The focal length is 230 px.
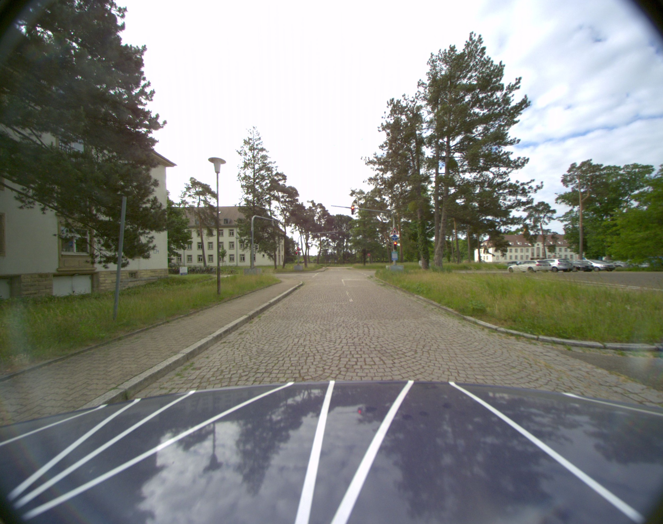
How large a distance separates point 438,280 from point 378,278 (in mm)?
11184

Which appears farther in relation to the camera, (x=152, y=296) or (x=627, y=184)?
(x=627, y=184)

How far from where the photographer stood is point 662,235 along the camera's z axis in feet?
67.6

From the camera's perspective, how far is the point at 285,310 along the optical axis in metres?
8.47

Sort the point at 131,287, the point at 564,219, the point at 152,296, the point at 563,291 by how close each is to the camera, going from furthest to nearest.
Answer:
the point at 564,219 > the point at 131,287 > the point at 152,296 > the point at 563,291

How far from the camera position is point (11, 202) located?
1254 centimetres

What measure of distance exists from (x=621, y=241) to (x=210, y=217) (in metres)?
64.4

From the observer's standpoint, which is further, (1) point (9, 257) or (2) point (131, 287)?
(2) point (131, 287)

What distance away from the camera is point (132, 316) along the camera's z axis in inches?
223

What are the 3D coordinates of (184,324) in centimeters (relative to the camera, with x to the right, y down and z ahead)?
(-395, 158, 620)

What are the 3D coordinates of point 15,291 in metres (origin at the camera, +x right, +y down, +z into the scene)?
(-17.45, 1.48, 12.82)

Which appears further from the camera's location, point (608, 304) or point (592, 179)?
point (592, 179)

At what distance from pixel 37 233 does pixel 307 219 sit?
3325 cm

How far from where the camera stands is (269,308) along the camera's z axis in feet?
28.3

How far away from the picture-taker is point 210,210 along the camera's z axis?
53190 millimetres

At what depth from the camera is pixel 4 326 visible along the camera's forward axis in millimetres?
4091

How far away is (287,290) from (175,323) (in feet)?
24.8

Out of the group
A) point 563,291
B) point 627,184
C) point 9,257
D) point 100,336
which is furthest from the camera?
point 627,184

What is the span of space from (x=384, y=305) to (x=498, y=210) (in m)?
20.9

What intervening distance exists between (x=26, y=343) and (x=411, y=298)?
11.2 m

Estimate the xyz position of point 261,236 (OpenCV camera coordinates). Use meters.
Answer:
(-11.34, -4.43, 37.08)

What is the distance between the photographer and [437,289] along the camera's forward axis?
979cm

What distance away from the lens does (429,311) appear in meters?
8.04
